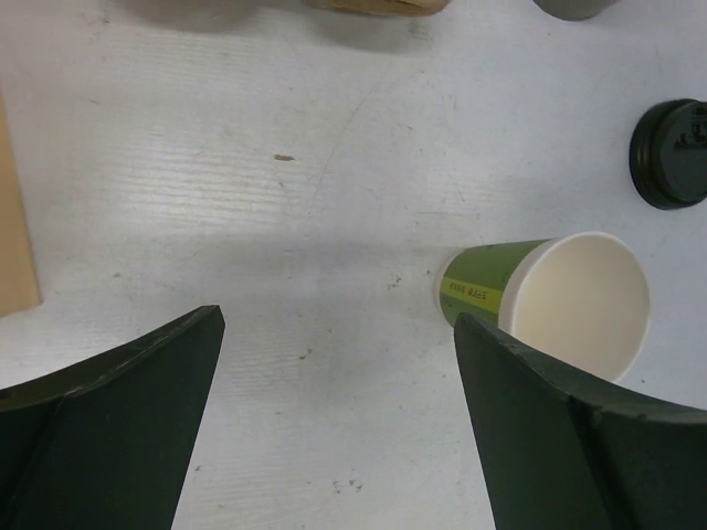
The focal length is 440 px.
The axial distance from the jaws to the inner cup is 6 cm.
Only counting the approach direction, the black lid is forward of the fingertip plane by 21 cm.
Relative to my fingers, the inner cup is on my right.
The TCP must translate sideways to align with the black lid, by 25 cm right.
